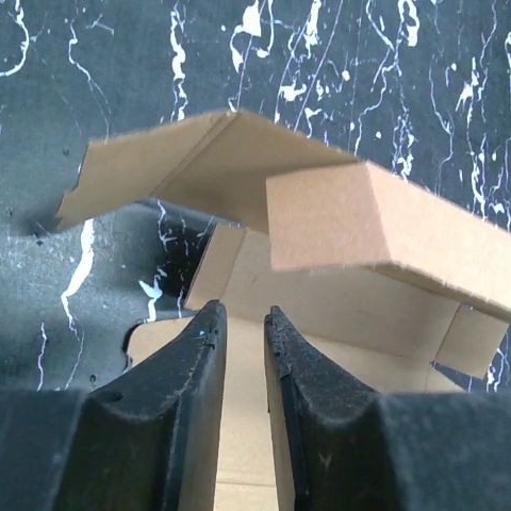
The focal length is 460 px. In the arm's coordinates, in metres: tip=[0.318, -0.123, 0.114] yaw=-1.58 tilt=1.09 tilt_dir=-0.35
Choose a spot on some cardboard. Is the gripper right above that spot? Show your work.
Cardboard: at (244, 481)
Spot straight below the gripper: (136, 313)
Gap right in the picture ~ 0.065 m
Gap up in the picture ~ -0.093 m
Picture right, in the arm's axes = (cos(yaw), sin(yaw)) = (cos(-1.58), sin(-1.58)) = (-0.009, -1.000)
Picture up, in the arm's axes = (-sin(yaw), cos(yaw)) = (1.000, -0.009)
Move = gap right * picture right + gap up * picture up = 0.065 * (-0.009, -1.000) + (-0.093) * (1.000, -0.009) = (-0.094, -0.064) m
Target = tip + move = (0.318, -0.123) + (-0.094, -0.064) = (0.224, -0.187) m
Distance to move = sqrt((-0.094)**2 + (-0.064)**2) = 0.114 m
Lined up (within 0.02 m)? 0.114 >= 0.02, so no
